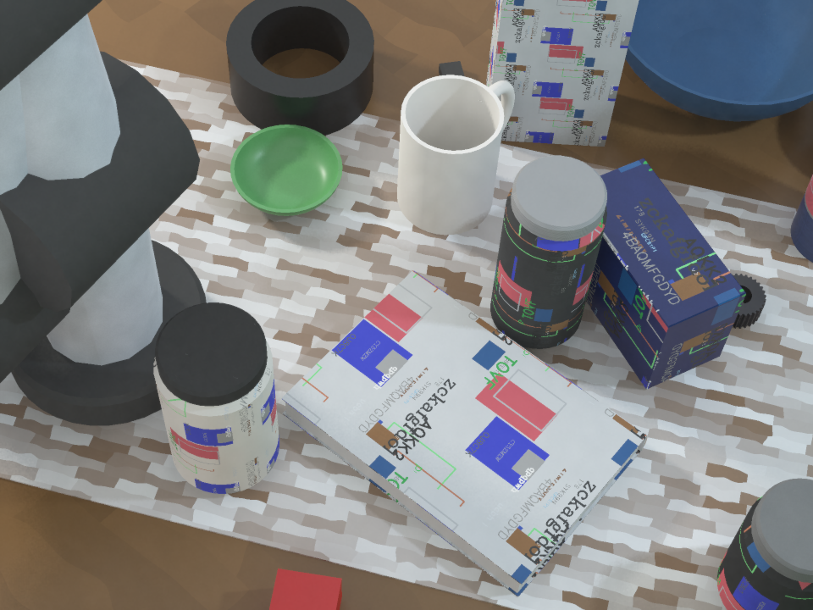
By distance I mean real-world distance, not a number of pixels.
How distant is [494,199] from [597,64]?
12.8cm

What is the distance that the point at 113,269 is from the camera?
884 millimetres

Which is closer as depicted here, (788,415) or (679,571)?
(679,571)

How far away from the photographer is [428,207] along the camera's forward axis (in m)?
1.051

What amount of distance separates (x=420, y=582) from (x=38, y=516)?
254mm

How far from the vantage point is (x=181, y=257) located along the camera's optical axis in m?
1.018

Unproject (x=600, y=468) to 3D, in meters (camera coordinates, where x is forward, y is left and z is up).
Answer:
(0.949, -0.128, -0.108)

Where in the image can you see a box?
(659, 280)

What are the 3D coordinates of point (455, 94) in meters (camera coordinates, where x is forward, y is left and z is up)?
(1.047, -0.036, 0.153)

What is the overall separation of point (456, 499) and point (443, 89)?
0.303 metres

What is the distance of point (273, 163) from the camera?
110.1 centimetres

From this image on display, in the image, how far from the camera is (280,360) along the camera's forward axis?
3.315 feet

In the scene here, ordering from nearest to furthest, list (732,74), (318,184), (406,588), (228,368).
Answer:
(228,368)
(406,588)
(318,184)
(732,74)

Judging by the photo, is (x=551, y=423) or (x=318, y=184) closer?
(x=551, y=423)

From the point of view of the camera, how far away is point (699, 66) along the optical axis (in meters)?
1.173

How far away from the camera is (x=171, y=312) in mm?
988

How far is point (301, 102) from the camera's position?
1.085 meters

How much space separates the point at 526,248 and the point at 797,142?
32.9cm
